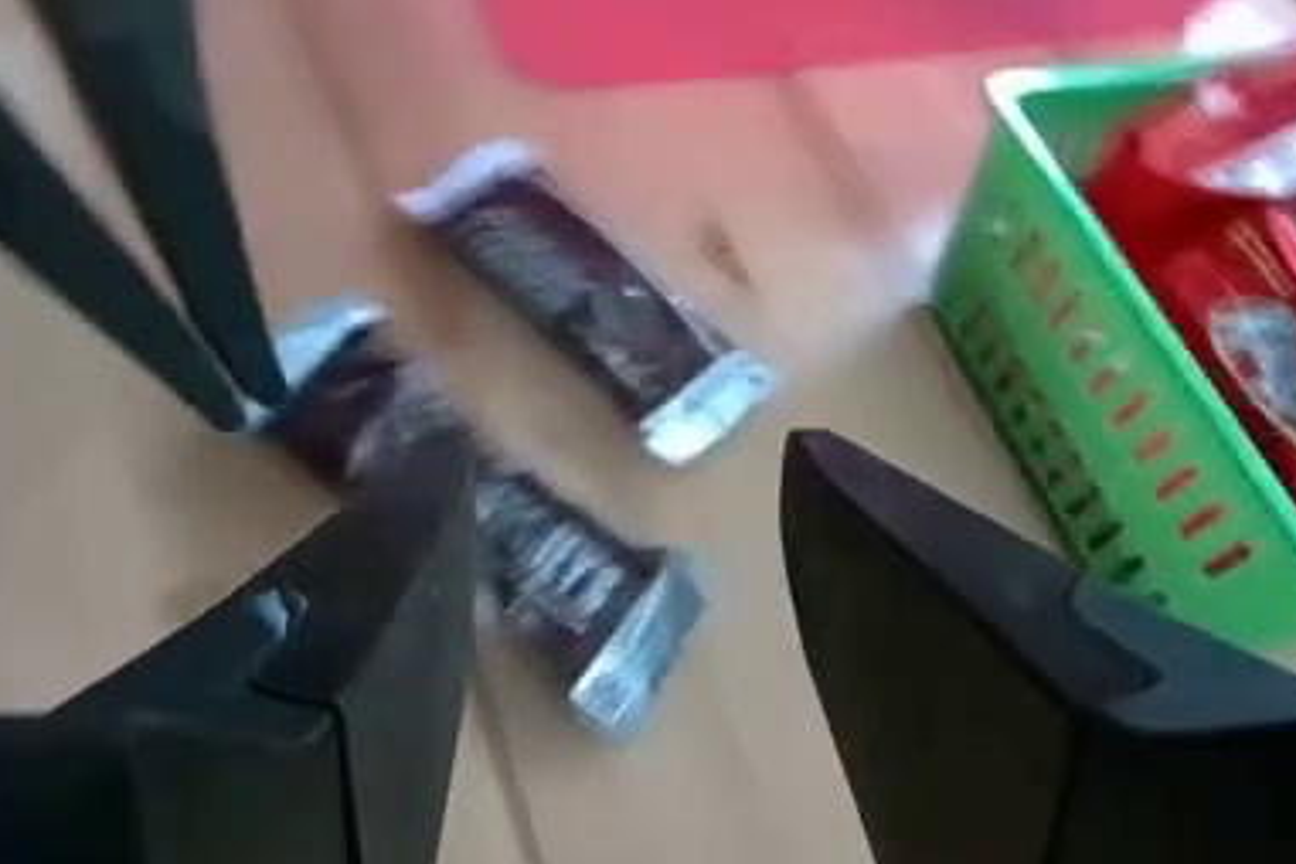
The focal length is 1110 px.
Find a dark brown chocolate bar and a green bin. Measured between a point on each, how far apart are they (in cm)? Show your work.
Dark brown chocolate bar: pixel (630, 331), depth ≈ 21.3 cm
Green bin: pixel (1165, 498), depth ≈ 18.8 cm
Offset in the image plane ≈ 9.4 cm
Depth offset = 21.3 - 18.8 = 2.5 cm
Distance = √(offset in the image plane² + depth offset²) = √(9.4² + 2.5²) = 9.7 cm
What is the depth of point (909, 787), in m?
0.080
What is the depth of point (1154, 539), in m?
0.192
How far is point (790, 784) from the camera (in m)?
0.181
